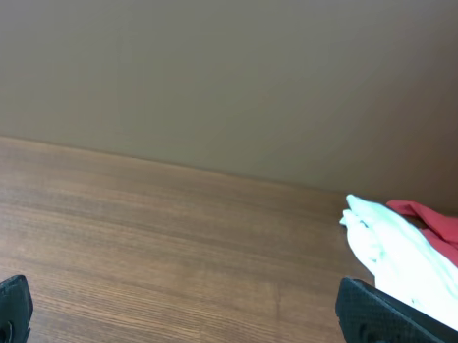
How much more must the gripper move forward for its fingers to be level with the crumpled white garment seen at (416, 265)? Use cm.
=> Roughly 23.5 centimetres.
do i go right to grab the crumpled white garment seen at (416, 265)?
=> Yes.
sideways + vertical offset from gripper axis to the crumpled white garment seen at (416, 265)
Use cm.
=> Right 27.3 centimetres / down 18.8 centimetres.
